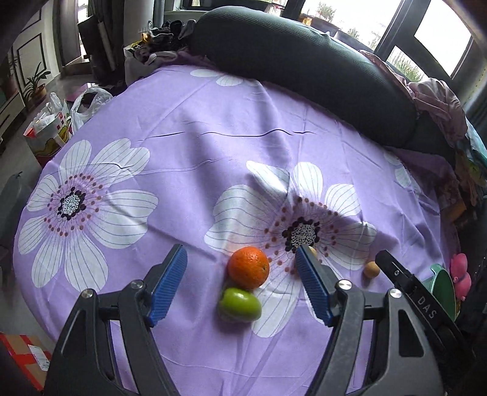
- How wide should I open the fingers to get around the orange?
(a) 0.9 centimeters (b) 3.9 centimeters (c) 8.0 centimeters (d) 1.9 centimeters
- (b)
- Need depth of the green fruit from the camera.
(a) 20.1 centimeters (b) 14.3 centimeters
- (b)
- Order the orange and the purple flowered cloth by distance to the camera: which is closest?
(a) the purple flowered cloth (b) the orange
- (b)
